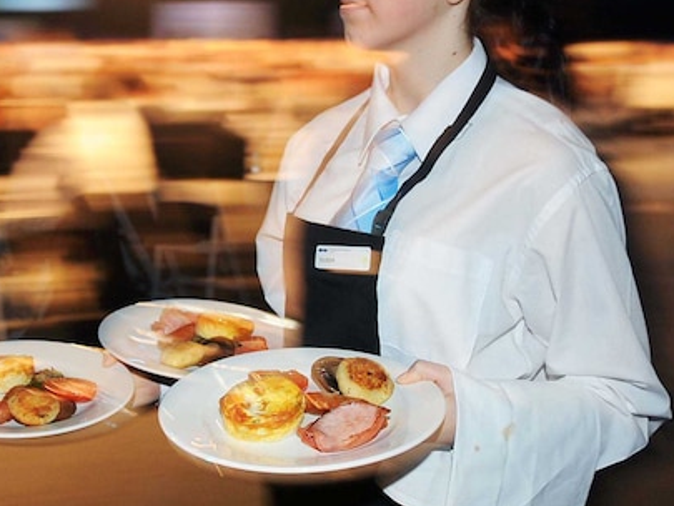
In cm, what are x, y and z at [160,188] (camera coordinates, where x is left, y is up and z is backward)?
(81, 29, -460)

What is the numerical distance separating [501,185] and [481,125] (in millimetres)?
99

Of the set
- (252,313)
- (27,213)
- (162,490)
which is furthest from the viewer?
(27,213)

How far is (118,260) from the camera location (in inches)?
168

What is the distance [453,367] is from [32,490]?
229 cm

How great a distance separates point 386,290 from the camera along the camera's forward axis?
1134mm

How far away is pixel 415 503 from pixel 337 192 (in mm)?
388

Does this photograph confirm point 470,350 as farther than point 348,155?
No

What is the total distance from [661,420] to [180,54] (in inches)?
253

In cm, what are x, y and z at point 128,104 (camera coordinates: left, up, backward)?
(92, 66, -441)

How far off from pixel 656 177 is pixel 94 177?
6397 mm

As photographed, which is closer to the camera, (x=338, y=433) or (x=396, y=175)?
(x=338, y=433)

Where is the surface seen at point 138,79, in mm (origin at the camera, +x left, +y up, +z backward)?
(936, 823, -4728)

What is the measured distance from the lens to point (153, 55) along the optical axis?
20.9 feet

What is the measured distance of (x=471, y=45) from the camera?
1207 mm

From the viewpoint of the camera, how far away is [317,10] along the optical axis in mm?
11925

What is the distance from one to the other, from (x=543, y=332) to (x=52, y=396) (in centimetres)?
52

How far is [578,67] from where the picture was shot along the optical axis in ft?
4.49

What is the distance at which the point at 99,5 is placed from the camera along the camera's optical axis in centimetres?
1311

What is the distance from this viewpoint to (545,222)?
3.43 feet

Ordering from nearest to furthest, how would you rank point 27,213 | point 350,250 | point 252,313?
point 350,250 < point 252,313 < point 27,213

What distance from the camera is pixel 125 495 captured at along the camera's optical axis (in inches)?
119

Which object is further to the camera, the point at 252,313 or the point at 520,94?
the point at 252,313
